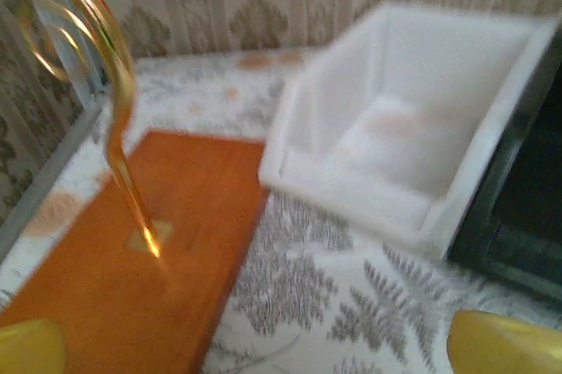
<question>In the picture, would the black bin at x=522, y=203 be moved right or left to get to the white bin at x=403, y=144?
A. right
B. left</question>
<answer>B</answer>
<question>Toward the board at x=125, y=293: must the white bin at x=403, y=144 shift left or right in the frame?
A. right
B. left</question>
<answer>B</answer>
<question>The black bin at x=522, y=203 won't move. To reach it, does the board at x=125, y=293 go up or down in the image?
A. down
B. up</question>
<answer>B</answer>
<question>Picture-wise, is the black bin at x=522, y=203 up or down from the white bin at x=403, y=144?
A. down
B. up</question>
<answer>A</answer>
